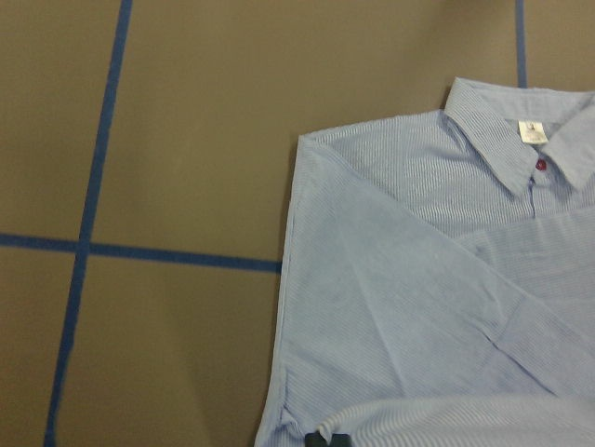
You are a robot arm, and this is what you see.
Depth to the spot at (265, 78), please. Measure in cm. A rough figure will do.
40 cm.
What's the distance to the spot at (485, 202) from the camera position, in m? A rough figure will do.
0.41 m.
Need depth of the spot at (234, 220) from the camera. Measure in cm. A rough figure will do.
37 cm.
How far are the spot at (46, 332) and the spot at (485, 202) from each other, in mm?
395 mm.
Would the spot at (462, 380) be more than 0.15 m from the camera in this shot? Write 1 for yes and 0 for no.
1
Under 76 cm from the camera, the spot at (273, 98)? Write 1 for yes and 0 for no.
1
